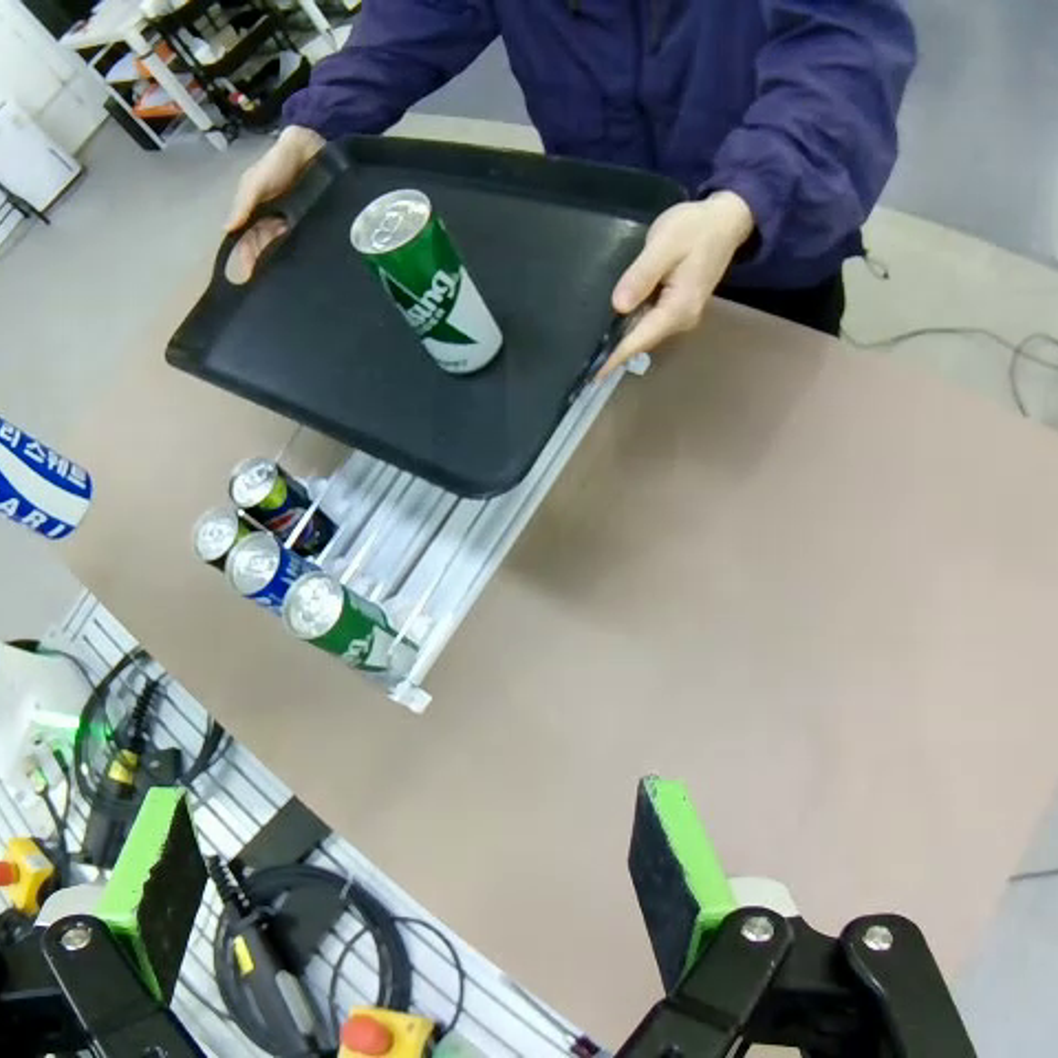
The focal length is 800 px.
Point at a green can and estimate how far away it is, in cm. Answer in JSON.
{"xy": [400, 236], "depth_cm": 46.6}
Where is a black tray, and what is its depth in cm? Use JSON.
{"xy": [307, 340], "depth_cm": 65.1}
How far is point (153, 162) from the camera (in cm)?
325.3
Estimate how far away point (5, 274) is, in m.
3.538
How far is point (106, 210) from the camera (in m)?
3.260
